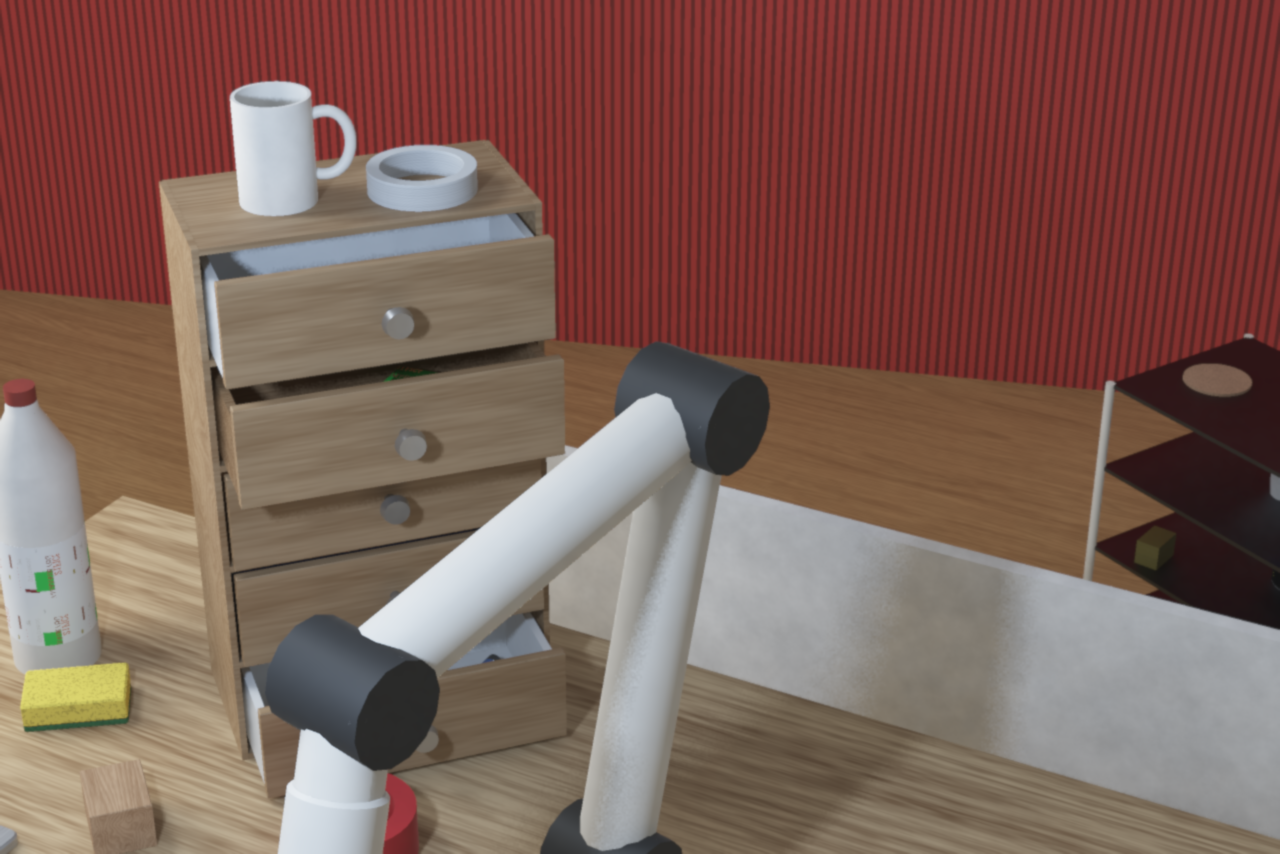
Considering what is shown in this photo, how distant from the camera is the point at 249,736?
2119mm

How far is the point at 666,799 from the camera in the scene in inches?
81.04

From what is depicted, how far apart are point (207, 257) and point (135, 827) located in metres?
0.52

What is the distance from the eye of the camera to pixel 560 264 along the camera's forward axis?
4653mm

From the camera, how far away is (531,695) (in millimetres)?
2097

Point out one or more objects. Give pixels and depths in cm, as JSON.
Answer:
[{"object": "block", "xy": [118, 808], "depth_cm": 196.8}, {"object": "mug", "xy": [281, 147], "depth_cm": 189.6}]

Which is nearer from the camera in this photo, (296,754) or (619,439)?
(619,439)

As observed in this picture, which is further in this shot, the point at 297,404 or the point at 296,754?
the point at 296,754

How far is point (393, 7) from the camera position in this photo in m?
4.46

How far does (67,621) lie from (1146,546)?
161.2 centimetres

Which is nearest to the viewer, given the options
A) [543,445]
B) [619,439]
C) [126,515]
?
[619,439]

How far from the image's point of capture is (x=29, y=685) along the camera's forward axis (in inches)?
85.23

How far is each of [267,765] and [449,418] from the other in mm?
381

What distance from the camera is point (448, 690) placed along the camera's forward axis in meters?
2.06

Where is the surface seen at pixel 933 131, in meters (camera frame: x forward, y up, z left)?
(4.353, 0.585, -0.581)

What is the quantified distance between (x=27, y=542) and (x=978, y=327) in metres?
2.73

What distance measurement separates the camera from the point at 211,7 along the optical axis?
453.6cm

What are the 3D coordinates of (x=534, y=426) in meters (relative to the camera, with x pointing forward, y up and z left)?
(1.953, 0.000, 0.094)
